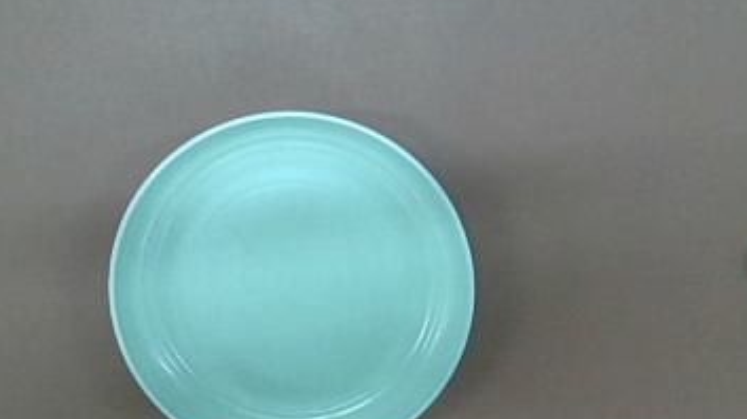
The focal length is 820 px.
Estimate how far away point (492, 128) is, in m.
0.447
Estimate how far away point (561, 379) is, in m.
0.488
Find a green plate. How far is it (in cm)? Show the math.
Position in the image: (295, 284)
Opposite edges: (111, 287), (472, 287)
Size in the image = 472 - 111 = 361 px
Real size ≈ 19.5 cm
Distance from the camera = focal length · real size / size in the image = 820 · 19.5 / 361 = 44.3 cm
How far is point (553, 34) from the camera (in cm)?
43.5
